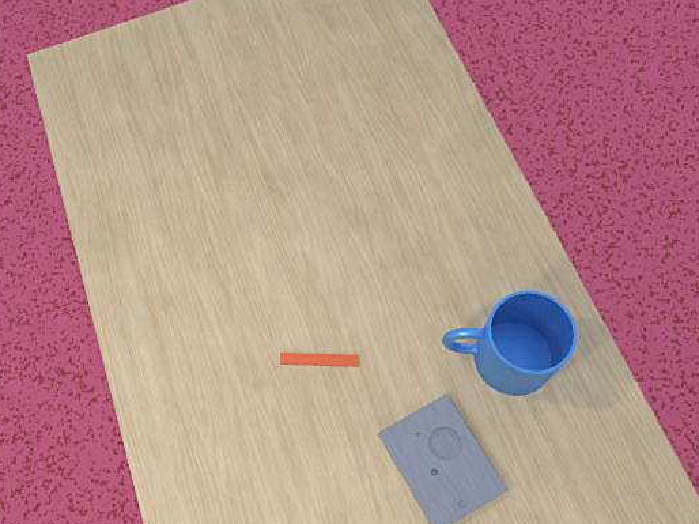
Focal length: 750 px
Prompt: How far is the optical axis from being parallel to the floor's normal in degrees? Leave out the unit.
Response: 22

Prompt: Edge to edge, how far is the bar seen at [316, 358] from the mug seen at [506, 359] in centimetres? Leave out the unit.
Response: 8.8

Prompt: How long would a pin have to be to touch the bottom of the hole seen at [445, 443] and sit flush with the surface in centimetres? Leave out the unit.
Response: 0.8

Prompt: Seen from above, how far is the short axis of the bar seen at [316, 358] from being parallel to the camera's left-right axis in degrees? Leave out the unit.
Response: 87

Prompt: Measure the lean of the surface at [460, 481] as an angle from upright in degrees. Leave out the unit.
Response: 90

